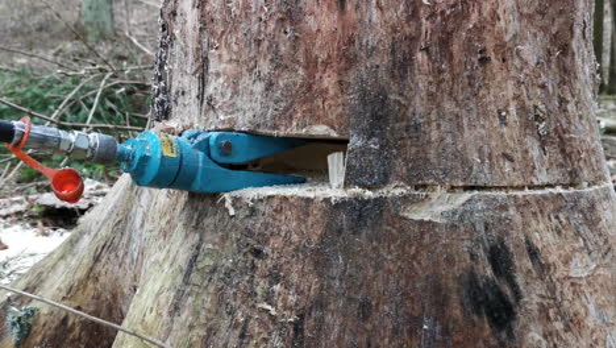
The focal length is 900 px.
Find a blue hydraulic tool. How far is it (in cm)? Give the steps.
Pixel: (202, 160)
Edge pixels: (117, 158), (304, 144)
Size in the image = √((304 - 117)² + (158 - 144)²) = 188 px
Physical size ≈ 22.5 cm
Distance from the camera = focal length × physical size / size in the image = 900 × 22.5 / 188 = 107.7 cm
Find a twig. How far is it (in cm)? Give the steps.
Pixel: (96, 99)
Edge pixels: (84, 129), (108, 73)
Size in the image = √((108 - 84)² + (129 - 73)²) = 61 px
Physical size ≈ 16.4 cm
Distance from the camera = focal length × physical size / size in the image = 900 × 16.4 / 61 = 242.0 cm
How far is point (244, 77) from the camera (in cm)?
111.1
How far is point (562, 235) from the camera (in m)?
1.081
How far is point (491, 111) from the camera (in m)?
1.072
